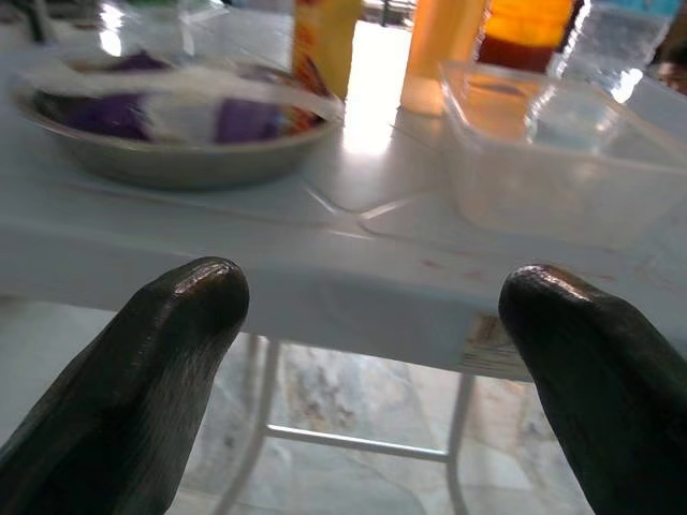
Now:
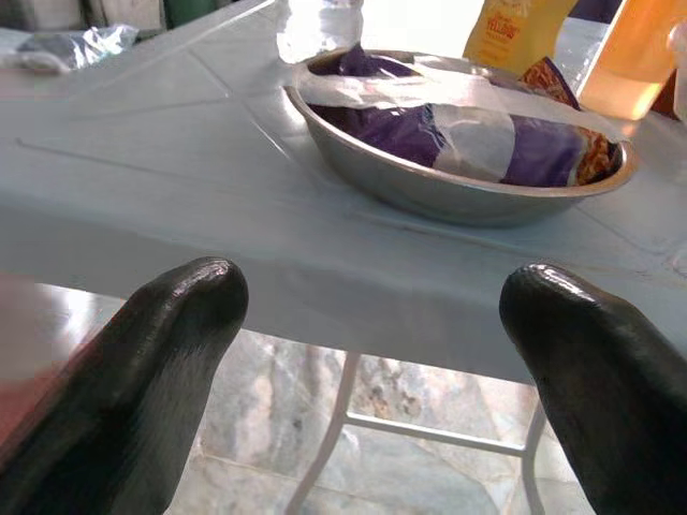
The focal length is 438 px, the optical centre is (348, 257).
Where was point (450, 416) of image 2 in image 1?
[387, 428]
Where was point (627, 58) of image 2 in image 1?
[422, 60]
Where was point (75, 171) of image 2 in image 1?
out of view
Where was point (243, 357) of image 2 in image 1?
hidden
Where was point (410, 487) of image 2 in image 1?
[341, 501]
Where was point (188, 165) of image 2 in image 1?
out of view
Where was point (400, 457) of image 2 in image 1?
[333, 471]
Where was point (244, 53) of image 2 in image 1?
hidden
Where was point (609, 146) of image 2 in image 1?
[318, 123]
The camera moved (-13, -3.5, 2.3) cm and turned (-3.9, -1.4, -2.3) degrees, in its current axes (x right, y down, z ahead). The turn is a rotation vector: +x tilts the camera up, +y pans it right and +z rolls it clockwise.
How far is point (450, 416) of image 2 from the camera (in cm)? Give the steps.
Match in image 1: (387, 428)
Lens distortion: small
Corrected for the turn = (387, 428) rotated by (3.9, 1.4, 2.3) degrees = (391, 396)
Shift in x = 391 - 450 = -59 px
Pixels from centre = 391 - 348 = 43 px
Depth = (focal length · move right - pixels from centre · move ahead) / shift = (438 · (-13) - 43 · 2.3) / (-59) = (-5694 - 98.9) / (-59) = -5792.9 / (-59) = 98.2 cm
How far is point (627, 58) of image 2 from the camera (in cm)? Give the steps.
Match in image 1: (422, 60)
Lens distortion: small
Corrected for the turn = (422, 60) rotated by (3.9, 1.4, 2.3) degrees = (445, 25)
Shift in x = 445 - 627 = -182 px
Pixels from centre = 445 - 348 = 97 px
Depth = (focal length · move right - pixels from centre · move ahead) / shift = (438 · (-13) - 97 · 2.3) / (-182) = (-5694 - 223.1) / (-182) = -5917.1 / (-182) = 32.5 cm
